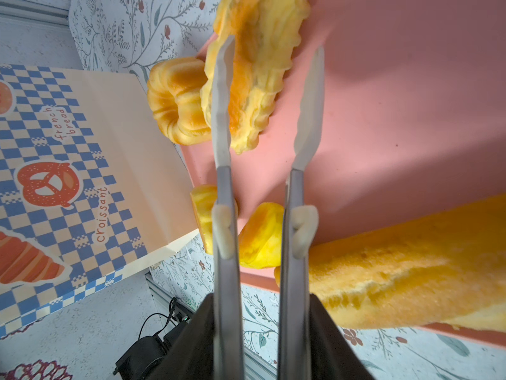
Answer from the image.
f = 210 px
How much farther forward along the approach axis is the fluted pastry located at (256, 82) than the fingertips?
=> 4.5 inches
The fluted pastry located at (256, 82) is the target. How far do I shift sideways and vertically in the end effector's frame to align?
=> left: 0.1 inches, then up: 3.1 inches
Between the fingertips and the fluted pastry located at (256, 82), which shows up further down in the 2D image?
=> the fingertips
